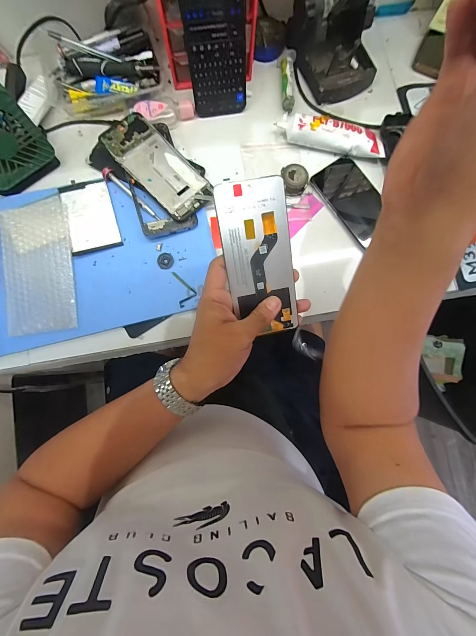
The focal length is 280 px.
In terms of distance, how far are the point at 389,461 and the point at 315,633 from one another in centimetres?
15.0

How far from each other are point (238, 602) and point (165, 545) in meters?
0.076

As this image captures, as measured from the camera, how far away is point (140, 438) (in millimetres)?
316

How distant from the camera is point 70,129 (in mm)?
422

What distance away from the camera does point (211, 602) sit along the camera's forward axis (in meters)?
0.179

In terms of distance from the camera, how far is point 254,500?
268 mm

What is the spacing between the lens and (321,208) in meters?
0.412

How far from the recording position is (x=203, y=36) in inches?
13.82

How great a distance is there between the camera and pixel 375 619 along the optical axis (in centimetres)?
16.5

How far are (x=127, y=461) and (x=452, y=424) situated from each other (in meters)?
0.710

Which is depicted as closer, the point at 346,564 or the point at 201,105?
the point at 346,564

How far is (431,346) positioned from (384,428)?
775mm

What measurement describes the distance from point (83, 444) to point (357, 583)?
0.928 feet

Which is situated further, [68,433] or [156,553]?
[68,433]

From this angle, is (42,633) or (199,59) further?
(199,59)

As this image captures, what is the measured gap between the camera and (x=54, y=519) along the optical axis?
28.2 cm

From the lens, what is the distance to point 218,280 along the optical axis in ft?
0.978

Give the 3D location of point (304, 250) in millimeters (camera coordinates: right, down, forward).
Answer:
(96, -97, 400)

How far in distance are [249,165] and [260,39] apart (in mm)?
218

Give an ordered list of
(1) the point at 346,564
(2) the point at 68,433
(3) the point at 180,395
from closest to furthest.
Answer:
(1) the point at 346,564 < (3) the point at 180,395 < (2) the point at 68,433

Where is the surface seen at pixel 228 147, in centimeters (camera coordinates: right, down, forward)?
(-1.4, -26.0, 42.5)

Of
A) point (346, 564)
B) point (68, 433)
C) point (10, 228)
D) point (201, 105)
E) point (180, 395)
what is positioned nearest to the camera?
point (346, 564)

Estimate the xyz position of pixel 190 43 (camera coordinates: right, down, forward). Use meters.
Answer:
(-0.060, -0.349, 0.354)
